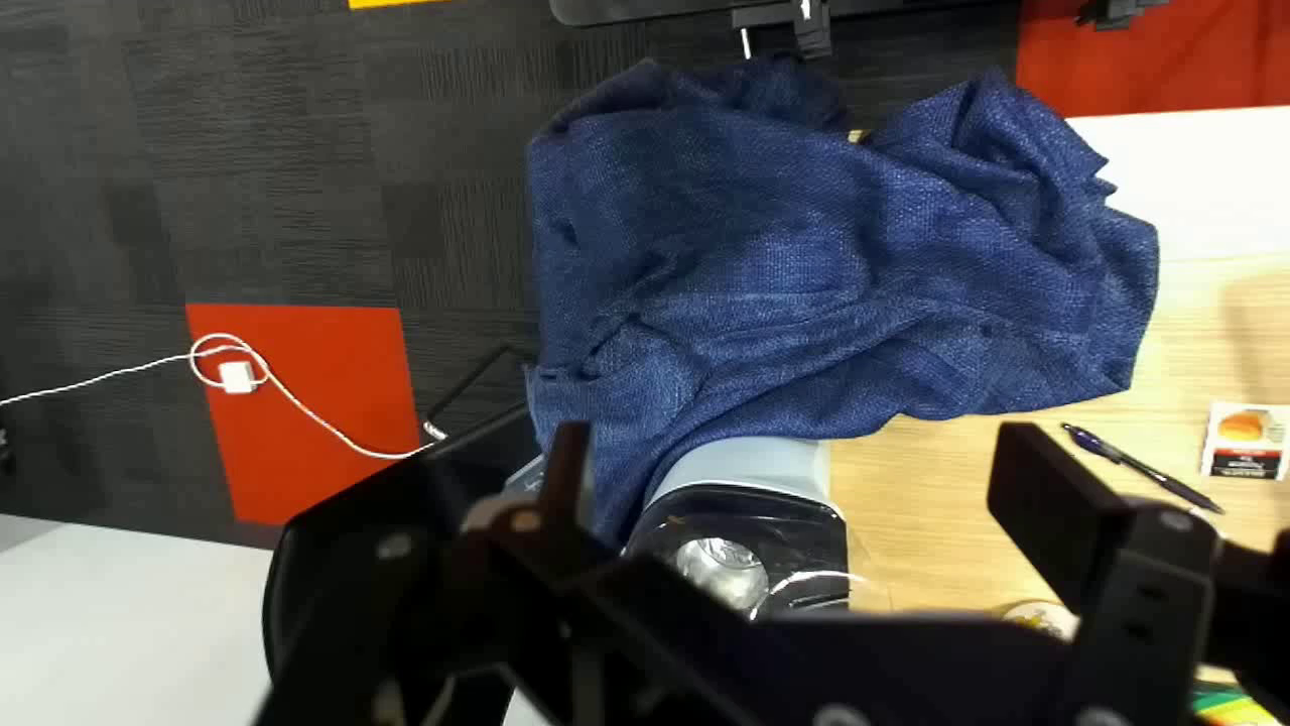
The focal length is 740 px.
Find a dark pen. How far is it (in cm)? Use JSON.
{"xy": [1131, 462], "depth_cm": 61.5}
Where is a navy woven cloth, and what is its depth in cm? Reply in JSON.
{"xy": [803, 283], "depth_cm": 57.9}
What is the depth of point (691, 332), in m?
0.604
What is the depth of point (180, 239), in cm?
157.5
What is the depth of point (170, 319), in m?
1.653
